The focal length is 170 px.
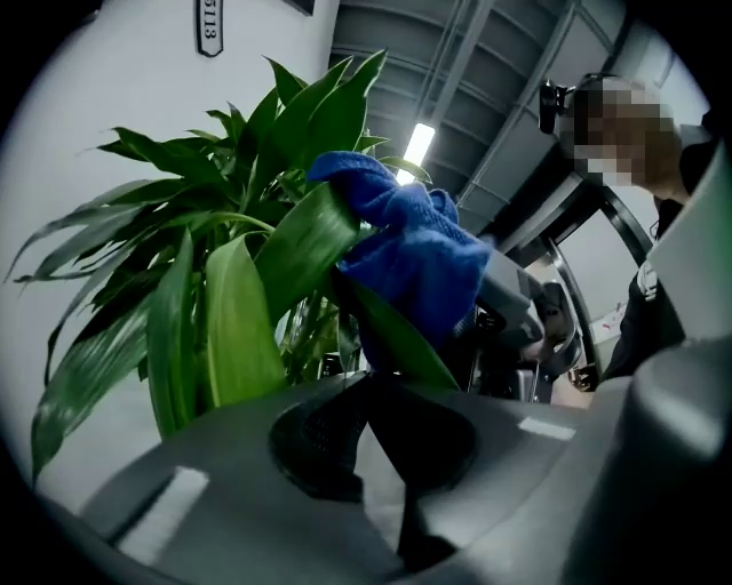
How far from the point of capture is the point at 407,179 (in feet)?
5.19

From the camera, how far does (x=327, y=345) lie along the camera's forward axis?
0.26 meters

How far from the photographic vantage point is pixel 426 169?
5.693 ft
